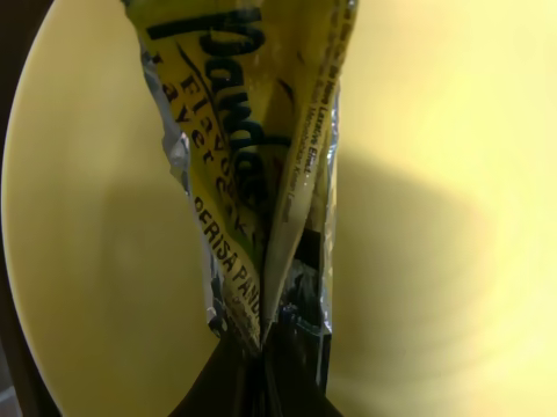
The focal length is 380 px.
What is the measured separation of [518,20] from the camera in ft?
0.351

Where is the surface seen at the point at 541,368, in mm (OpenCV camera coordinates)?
(66, 40, 99)

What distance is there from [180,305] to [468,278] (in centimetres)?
8.0

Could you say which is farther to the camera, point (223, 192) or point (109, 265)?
point (109, 265)

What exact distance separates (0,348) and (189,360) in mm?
53

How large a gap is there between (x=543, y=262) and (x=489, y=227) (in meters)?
0.016

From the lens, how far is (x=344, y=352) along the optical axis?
0.329 ft

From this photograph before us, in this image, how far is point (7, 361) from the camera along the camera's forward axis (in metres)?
0.099

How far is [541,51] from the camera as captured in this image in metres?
0.105

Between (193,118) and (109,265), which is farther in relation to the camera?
(109,265)

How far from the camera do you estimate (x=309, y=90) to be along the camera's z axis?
0.092m

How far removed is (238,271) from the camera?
90mm

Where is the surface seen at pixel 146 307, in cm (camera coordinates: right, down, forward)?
(-4.0, 3.0, 11.1)

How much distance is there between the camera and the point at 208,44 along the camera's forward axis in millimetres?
91

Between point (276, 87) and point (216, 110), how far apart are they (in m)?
0.016

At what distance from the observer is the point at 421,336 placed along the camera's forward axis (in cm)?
10.0

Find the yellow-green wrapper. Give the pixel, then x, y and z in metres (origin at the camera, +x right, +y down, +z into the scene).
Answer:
[248,173], at (-0.008, -0.009, 0.094)
